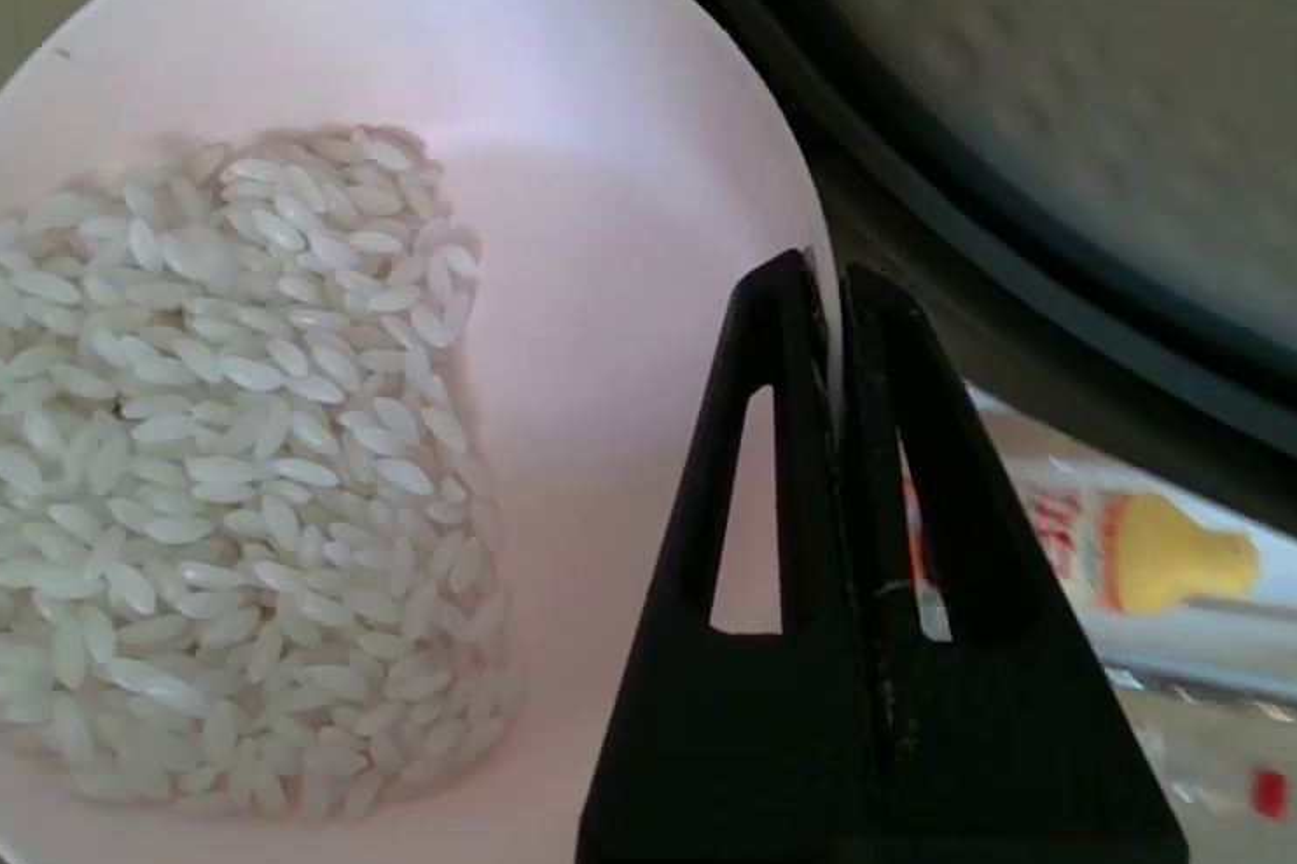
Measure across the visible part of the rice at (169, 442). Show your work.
True size ≈ 9.6 cm
Opposite edges: (142, 169), (206, 815)
Size in the image = √((206 − 142)² + (815 − 169)²) = 649 px
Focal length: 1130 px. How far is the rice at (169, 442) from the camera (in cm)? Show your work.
Depth = focal length × true size / size in the image = 1130 × 9.6 / 649 = 16.7 cm
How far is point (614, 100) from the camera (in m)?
0.17
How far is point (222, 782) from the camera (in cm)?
16.1
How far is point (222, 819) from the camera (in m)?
0.16
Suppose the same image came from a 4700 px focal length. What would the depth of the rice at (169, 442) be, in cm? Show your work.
Depth = focal length × true size / size in the image = 4700 × 9.6 / 649 = 69.5 cm
